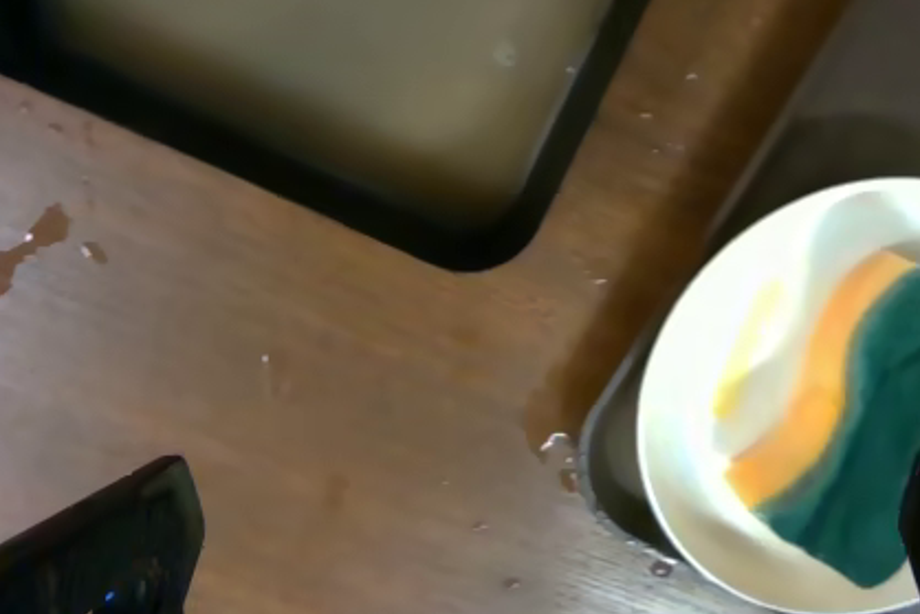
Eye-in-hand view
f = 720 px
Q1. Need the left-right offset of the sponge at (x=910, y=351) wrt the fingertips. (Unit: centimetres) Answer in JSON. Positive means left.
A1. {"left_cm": -12.9}

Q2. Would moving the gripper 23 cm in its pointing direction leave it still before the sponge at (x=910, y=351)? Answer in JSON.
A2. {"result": false}

